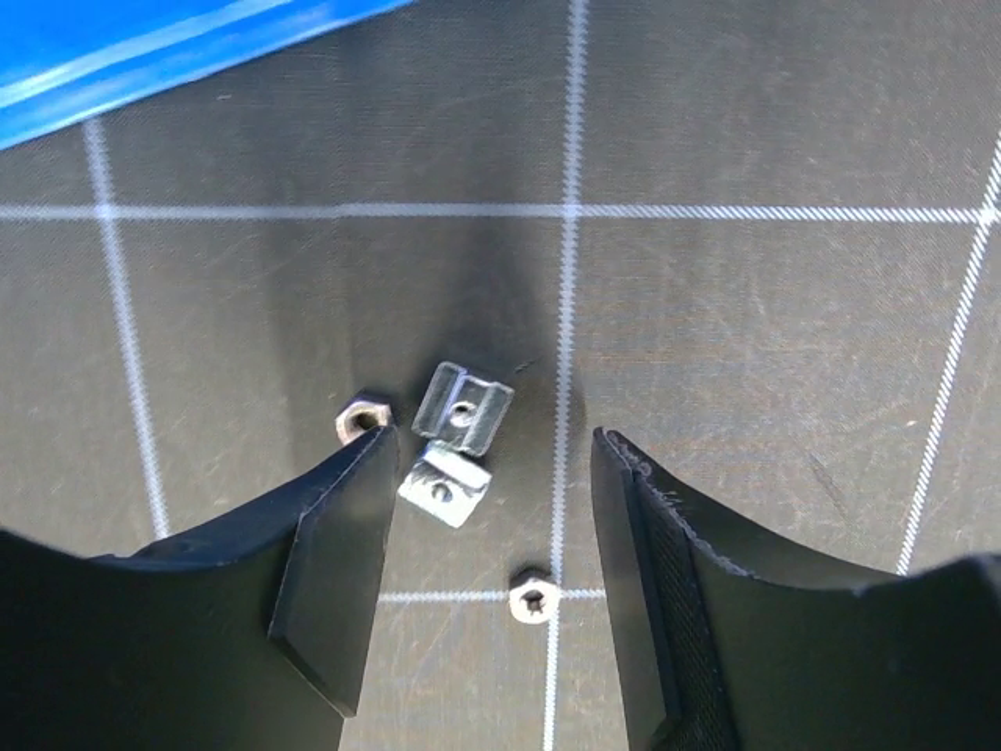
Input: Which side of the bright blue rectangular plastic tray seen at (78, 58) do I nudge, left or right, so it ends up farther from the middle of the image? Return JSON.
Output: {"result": "right"}
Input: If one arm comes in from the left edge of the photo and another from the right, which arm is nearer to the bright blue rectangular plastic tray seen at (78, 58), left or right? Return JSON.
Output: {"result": "left"}
